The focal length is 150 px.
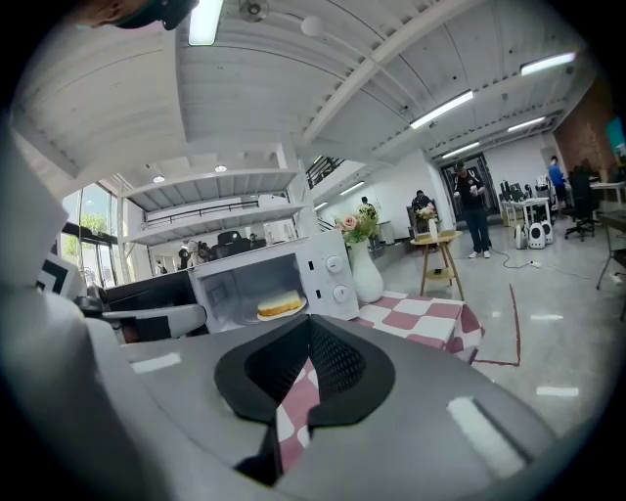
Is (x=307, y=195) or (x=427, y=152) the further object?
(x=427, y=152)

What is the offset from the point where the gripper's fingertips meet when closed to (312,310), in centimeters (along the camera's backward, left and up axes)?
(-27.4, -0.8, -12.7)

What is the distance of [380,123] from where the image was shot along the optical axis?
2.245m

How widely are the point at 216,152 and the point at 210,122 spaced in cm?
43.6

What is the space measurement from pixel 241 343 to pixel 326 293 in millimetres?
314

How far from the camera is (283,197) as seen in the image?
2.159 meters

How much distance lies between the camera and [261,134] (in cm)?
196.2

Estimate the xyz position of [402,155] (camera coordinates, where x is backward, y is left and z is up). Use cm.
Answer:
(-348.5, -261.0, 257.4)

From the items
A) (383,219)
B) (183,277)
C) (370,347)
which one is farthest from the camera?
(383,219)

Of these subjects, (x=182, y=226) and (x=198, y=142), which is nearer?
(x=182, y=226)

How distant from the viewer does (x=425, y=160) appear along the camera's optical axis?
309.4 centimetres

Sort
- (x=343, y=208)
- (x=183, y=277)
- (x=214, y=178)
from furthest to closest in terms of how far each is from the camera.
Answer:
(x=343, y=208) → (x=214, y=178) → (x=183, y=277)

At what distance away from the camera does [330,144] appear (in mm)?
2630

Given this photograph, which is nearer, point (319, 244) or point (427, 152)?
point (319, 244)

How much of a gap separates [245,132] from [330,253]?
2.529 metres

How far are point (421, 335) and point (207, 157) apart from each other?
4190 millimetres

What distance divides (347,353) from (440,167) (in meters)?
6.420

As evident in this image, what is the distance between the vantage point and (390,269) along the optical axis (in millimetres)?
2926

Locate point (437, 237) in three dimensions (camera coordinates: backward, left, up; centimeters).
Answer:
(-122.6, -126.9, 7.0)

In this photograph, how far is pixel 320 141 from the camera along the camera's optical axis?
2511 mm

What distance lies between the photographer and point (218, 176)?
4.050ft

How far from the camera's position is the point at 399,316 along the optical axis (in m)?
0.325

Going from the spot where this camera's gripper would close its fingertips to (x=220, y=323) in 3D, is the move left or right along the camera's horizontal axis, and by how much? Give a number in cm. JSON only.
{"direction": "left", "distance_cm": 27.5}

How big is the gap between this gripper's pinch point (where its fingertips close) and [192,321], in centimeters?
12.8

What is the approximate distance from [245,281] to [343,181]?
4422 mm

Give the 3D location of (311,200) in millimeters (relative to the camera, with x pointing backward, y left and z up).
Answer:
(-1662, 5, 510)

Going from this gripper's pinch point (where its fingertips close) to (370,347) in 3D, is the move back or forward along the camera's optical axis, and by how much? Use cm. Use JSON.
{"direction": "back", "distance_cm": 4.5}
